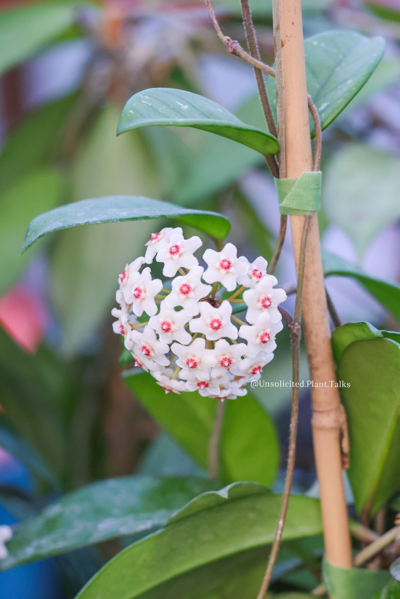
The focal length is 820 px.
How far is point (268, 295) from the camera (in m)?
0.283
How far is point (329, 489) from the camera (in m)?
0.323
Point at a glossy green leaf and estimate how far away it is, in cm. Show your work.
Position in the image: (121, 215)
Endpoints: (31, 222), (223, 217)
Size in pixels = sqrt((223 - 31)^2 + (222 - 217)^2) = 192 px
True size: about 7.1 cm
Distance = focal length * true size / size in pixels = 820 * 7.1 / 192 = 30.3 cm
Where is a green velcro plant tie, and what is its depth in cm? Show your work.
Position in the image: (300, 193)
Endpoints: (279, 207), (321, 178)
Size in pixels = sqrt((321 - 279)^2 + (207 - 178)^2) = 51 px
True size: about 1.8 cm
Distance = focal length * true size / size in pixels = 820 * 1.8 / 51 = 28.9 cm
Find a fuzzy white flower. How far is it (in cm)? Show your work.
Position in the image: (188, 291)
Endpoints: (174, 307), (202, 267)
Size in pixels = sqrt((202 - 174)^2 + (307 - 267)^2) = 49 px
True size: about 1.7 cm
Distance = focal length * true size / size in pixels = 820 * 1.7 / 49 = 28.4 cm
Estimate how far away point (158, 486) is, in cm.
39.8
